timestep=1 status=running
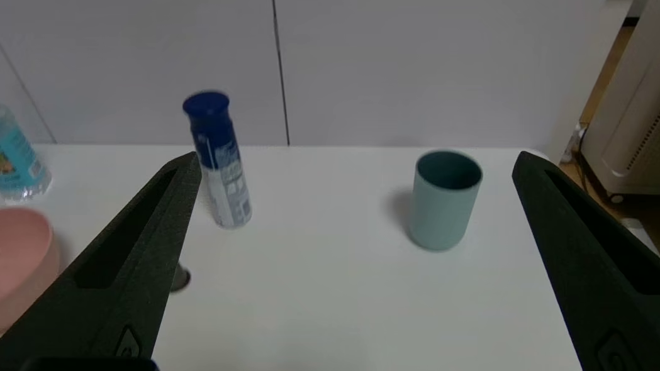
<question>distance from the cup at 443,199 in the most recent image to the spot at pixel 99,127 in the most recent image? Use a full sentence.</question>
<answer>From the cup at 443,199 in the most recent image to the spot at pixel 99,127 in the most recent image it is 21.9 inches.</answer>
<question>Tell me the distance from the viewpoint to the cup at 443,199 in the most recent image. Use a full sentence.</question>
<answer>Looking through the camera, the cup at 443,199 in the most recent image is about 16.7 inches away.</answer>
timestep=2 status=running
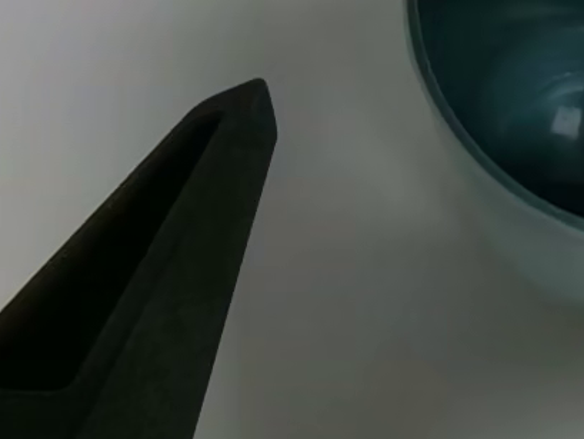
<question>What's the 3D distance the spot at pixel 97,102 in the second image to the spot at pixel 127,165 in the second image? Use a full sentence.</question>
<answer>distance from the spot at pixel 97,102 in the second image to the spot at pixel 127,165 in the second image is roughly 0.7 inches</answer>
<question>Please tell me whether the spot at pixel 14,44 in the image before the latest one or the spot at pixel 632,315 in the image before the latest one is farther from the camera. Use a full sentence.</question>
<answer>Out of the spot at pixel 14,44 in the image before the latest one and the spot at pixel 632,315 in the image before the latest one, the one further from the camera is the spot at pixel 14,44 in the image before the latest one.</answer>
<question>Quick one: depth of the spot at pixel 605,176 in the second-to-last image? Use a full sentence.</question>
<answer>The estimated depth of the spot at pixel 605,176 in the second-to-last image from the camera is 56.2 inches.</answer>
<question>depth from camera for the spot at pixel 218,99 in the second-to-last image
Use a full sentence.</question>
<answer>Measured from the camera, the spot at pixel 218,99 in the second-to-last image is 16.5 inches away.</answer>
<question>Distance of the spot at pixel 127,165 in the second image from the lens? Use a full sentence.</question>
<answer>The spot at pixel 127,165 in the second image is at a depth of 9.8 inches.</answer>
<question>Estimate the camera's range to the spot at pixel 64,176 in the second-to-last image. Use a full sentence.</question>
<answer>The spot at pixel 64,176 in the second-to-last image has a depth from the camera of 24.1 inches.</answer>
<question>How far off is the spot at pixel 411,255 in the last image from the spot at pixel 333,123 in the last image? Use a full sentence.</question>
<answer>The distance of the spot at pixel 333,123 in the last image from the spot at pixel 411,255 in the last image is about 1.5 inches.</answer>
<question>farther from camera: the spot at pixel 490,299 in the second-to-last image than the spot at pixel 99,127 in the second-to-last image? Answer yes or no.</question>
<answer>No</answer>
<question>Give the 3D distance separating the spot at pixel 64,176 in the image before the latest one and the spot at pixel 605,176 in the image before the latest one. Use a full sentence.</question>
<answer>The 3D distance between the spot at pixel 64,176 in the image before the latest one and the spot at pixel 605,176 in the image before the latest one comes to 62.5 inches.</answer>
